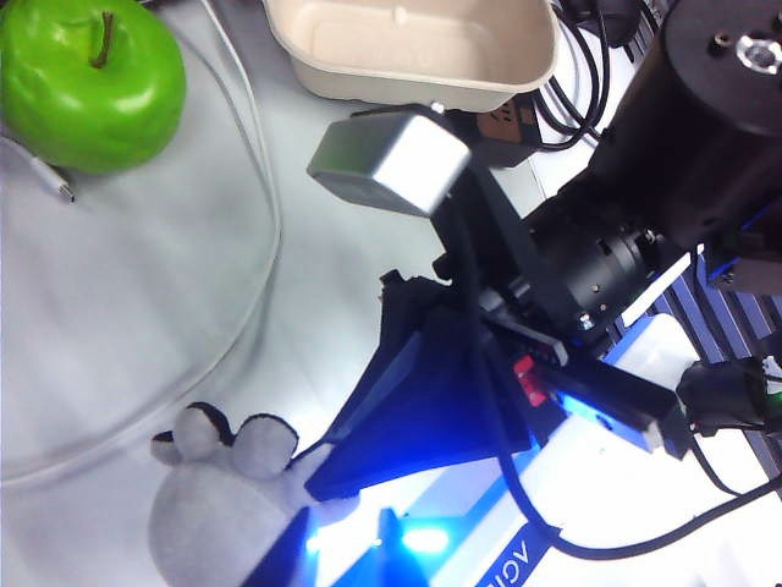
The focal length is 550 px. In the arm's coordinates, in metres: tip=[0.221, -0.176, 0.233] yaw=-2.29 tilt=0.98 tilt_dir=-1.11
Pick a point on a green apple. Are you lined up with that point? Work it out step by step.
Green apple: at (91, 67)
Spot straight below the gripper: (206, 512)
Gap right in the image ≈ -0.067 m
Gap up in the image ≈ 0.174 m
Image right, in the arm's axes = (cos(yaw), sin(yaw)) = (cos(-2.29), sin(-2.29)) = (-0.659, -0.752)
Image up, in the arm's axes = (-sin(yaw), cos(yaw)) = (0.752, -0.659)
Move = gap right · image right + gap up · image up = -0.067 · (-0.659, -0.752) + 0.174 · (0.752, -0.659) = (0.175, -0.064) m
Target = tip + move = (0.221, -0.176) + (0.175, -0.064) = (0.396, -0.240) m
Distance to move = √(0.175² + (-0.064)²) = 0.186 m
Lined up (within 0.02 m)? 0.186 ≥ 0.02, so no
